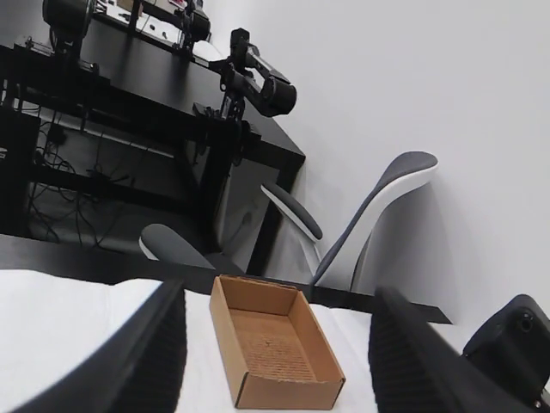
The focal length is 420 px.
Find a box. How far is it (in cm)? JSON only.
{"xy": [259, 379], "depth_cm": 37.6}
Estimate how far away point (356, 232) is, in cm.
64.7
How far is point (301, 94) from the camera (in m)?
1.21
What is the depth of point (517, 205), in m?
0.64
